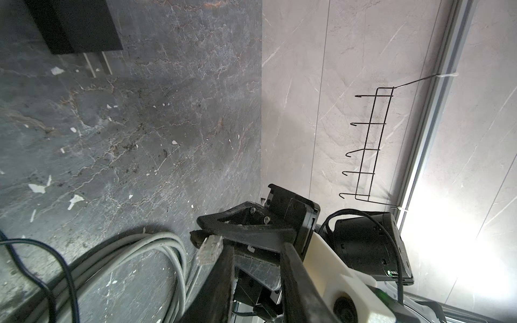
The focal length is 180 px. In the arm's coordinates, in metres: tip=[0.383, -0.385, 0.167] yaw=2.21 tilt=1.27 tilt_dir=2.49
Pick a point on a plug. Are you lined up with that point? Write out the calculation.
Plug: at (209, 249)
Going straight down, the gripper lands at: (66, 211)
Error right in the picture ≈ 0.007 m
Error up in the picture ≈ -0.008 m
Picture right, in the arm's axes = (cos(yaw), sin(yaw)) = (cos(2.21), sin(2.21)) = (-0.597, 0.803)
Picture up, in the arm's axes = (-sin(yaw), cos(yaw)) = (-0.803, -0.597)
Move = error right × picture right + error up × picture up = 0.007 × (-0.597, 0.803) + (-0.008) × (-0.803, -0.597) = (0.002, 0.010) m
New position = tip + move = (0.383, -0.385) + (0.002, 0.010) = (0.385, -0.375) m
Distance to move = √(0.002² + 0.010²) = 0.010 m
Lined up (within 0.02 m)? 0.010 < 0.02, so yes
